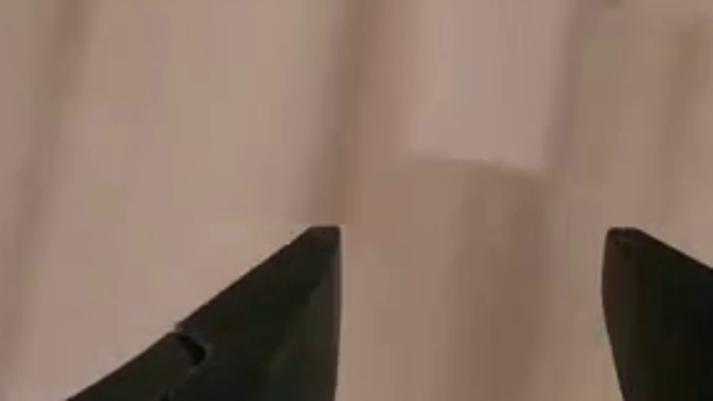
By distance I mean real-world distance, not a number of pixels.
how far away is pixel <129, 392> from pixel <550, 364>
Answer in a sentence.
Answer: The Euclidean distance from pixel <550, 364> to pixel <129, 392> measures 0.174 metres.
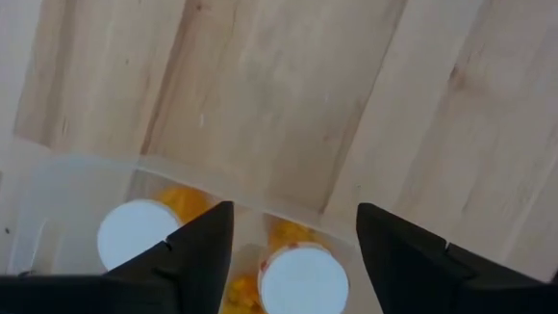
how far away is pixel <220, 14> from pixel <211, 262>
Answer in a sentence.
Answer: The Euclidean distance from pixel <211, 262> to pixel <220, 14> measures 0.180 metres.
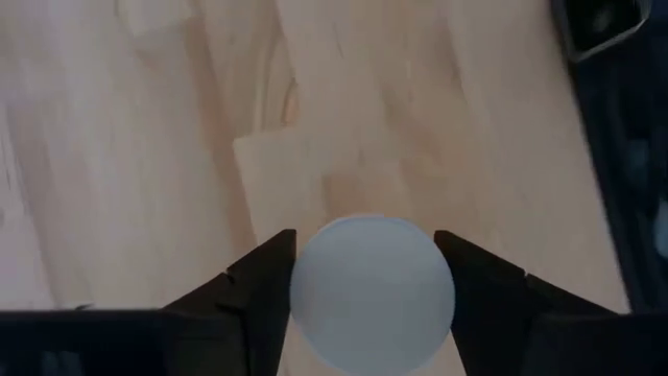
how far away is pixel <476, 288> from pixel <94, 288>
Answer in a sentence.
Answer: The Euclidean distance from pixel <94, 288> to pixel <476, 288> measures 0.229 metres.
